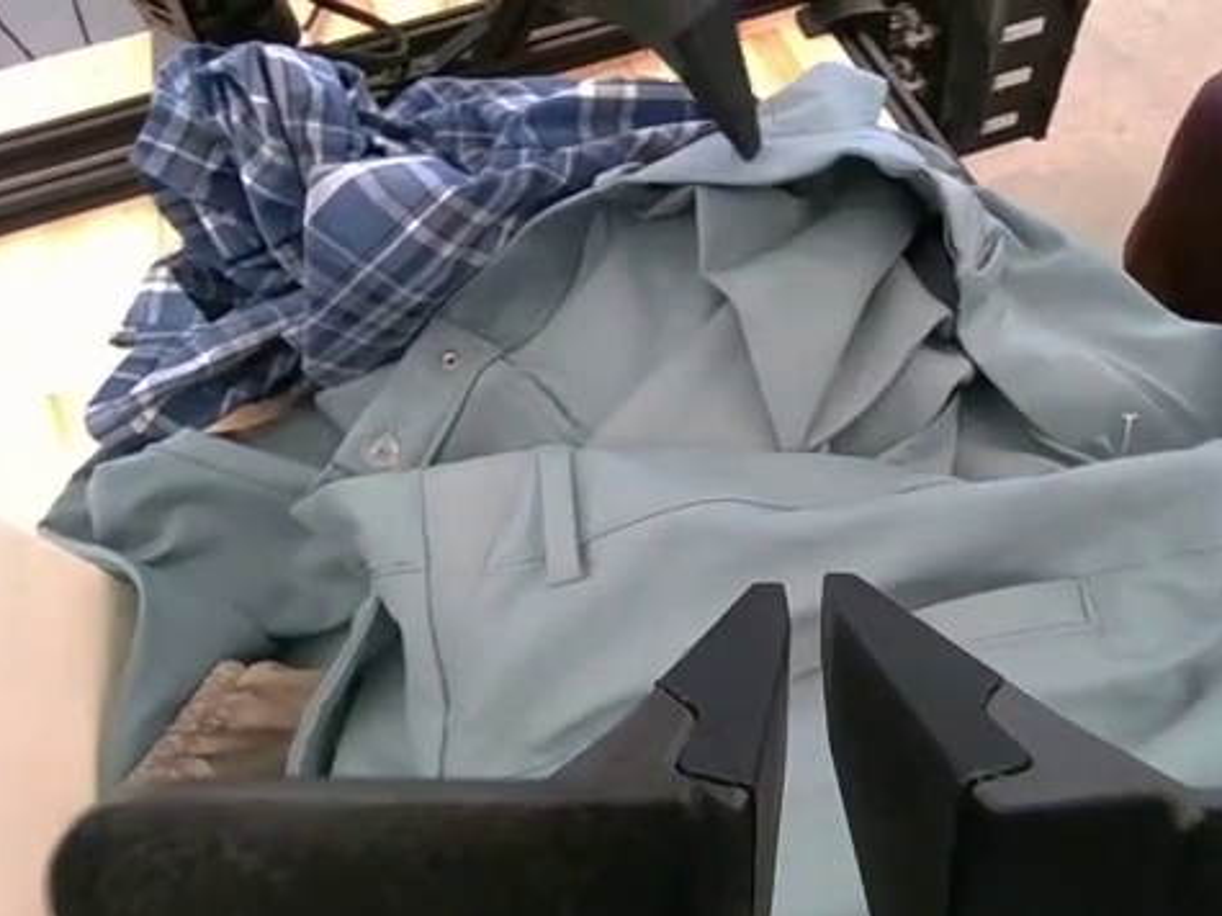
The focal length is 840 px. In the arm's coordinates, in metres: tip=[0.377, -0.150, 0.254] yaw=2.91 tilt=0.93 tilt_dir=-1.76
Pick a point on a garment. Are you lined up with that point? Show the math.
Garment: at (791, 371)
Spot straight below the gripper: (809, 835)
Error right in the picture ≈ 0.001 m
Error up in the picture ≈ 0.153 m
Picture right, in the arm's axes = (cos(yaw), sin(yaw)) = (cos(2.91), sin(2.91)) = (-0.973, 0.230)
Picture up, in the arm's axes = (-sin(yaw), cos(yaw)) = (-0.230, -0.973)
Move = error right × picture right + error up × picture up = 0.001 × (-0.973, 0.230) + 0.153 × (-0.230, -0.973) = (-0.036, -0.149) m
Target = tip + move = (0.377, -0.150) + (-0.036, -0.149) = (0.341, -0.299) m
Length of the move = √((-0.036)² + (-0.149)²) = 0.153 m
Lined up (within 0.02 m)? 0.153 ≥ 0.02, so no
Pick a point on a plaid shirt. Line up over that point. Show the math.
Plaid shirt: at (346, 204)
Spot straight below the gripper: (809, 835)
Error right in the picture ≈ -0.159 m
Error up in the picture ≈ 0.205 m
Picture right, in the arm's axes = (cos(yaw), sin(yaw)) = (cos(2.91), sin(2.91)) = (-0.973, 0.230)
Picture up, in the arm's axes = (-sin(yaw), cos(yaw)) = (-0.230, -0.973)
Move = error right × picture right + error up × picture up = -0.159 × (-0.973, 0.230) + 0.205 × (-0.230, -0.973) = (0.108, -0.236) m
Target = tip + move = (0.377, -0.150) + (0.108, -0.236) = (0.485, -0.386) m
Length of the move = √(0.108² + (-0.236)²) = 0.260 m
Lined up to begin with (within 0.02 m)? 0.260 ≥ 0.02, so no
